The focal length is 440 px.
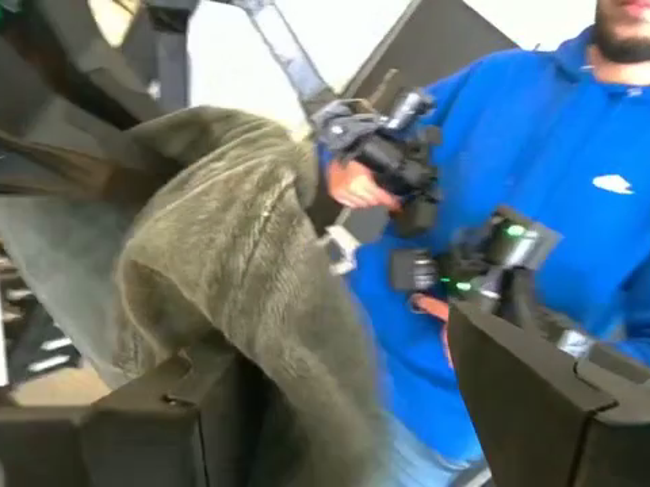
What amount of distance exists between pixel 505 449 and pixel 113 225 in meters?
0.128

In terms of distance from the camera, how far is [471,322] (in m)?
0.091

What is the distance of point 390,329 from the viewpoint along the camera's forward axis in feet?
2.545

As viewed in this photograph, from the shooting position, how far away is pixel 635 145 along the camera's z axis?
0.668 m

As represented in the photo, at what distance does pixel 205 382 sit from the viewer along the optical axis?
65 millimetres

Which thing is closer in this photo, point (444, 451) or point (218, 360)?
point (218, 360)

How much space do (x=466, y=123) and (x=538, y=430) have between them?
0.823 m

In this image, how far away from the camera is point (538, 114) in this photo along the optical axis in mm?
749

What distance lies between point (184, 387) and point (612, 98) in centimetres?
84.0

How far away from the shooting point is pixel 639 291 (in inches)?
25.90

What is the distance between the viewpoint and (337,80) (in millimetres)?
2145

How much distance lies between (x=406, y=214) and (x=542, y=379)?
656 millimetres

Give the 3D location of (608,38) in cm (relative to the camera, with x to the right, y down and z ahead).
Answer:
(44.4, -32.1, 67.5)

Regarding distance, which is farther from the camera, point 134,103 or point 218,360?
point 134,103

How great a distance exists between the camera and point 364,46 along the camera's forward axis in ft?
6.840

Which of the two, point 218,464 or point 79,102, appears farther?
point 79,102

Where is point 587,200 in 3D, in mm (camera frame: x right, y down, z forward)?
(414, -67, 683)

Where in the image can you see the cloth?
(240, 283)
